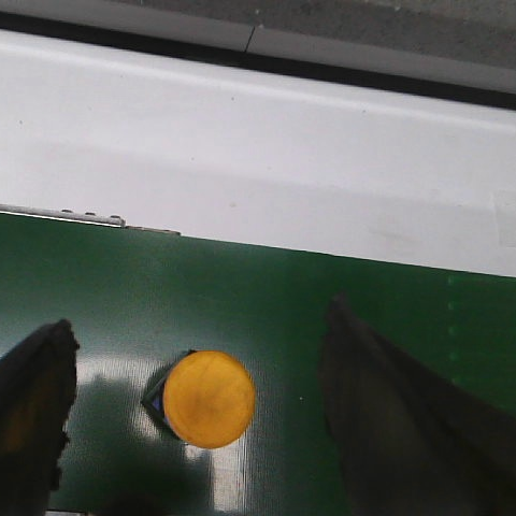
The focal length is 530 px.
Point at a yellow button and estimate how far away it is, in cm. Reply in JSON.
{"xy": [210, 387], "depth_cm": 18.4}
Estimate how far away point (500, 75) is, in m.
0.417
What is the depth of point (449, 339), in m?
0.312
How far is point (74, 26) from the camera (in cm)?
41.2
